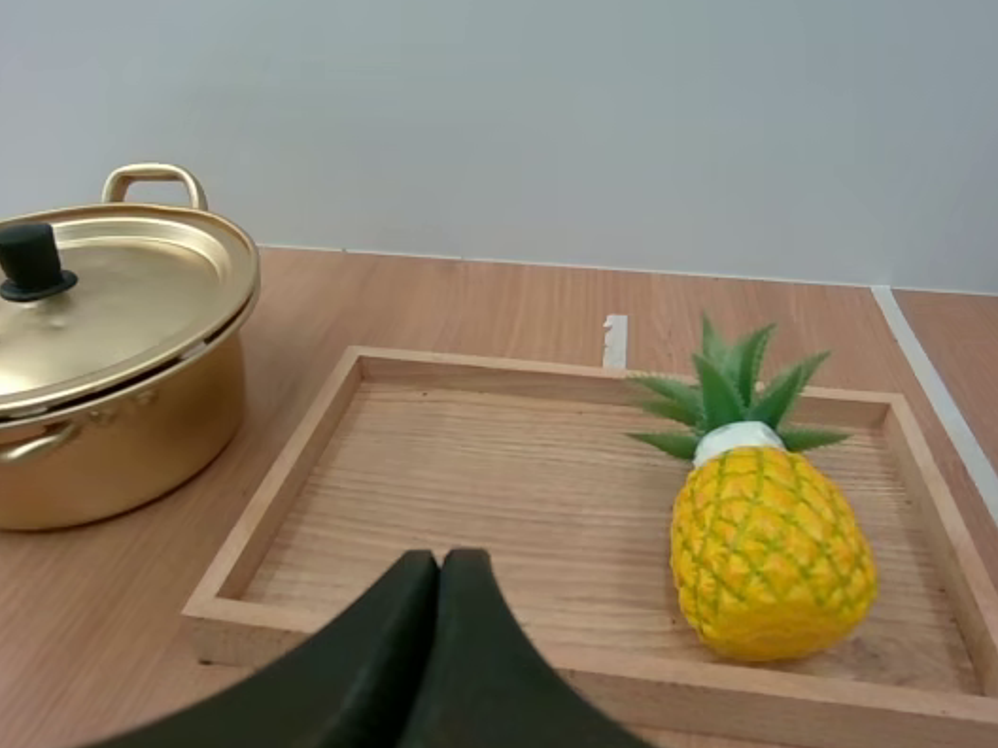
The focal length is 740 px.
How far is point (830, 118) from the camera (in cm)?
40.6
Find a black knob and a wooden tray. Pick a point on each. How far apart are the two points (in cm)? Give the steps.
Black knob: pixel (23, 248), depth ~ 27.9 cm
Wooden tray: pixel (435, 452), depth ~ 31.9 cm
Difference across the image ~ 17.4 cm
Depth difference = 31.9 - 27.9 = 4.0 cm
Total distance = sqrt(difference across the image**2 + depth difference**2) = sqrt(17.4**2 + 4.0**2) = 17.9 cm
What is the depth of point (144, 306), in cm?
29.1
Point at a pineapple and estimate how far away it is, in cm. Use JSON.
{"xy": [772, 560], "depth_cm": 20.4}
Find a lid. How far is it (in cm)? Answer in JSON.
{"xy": [50, 308], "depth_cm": 28.2}
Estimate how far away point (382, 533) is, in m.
0.28
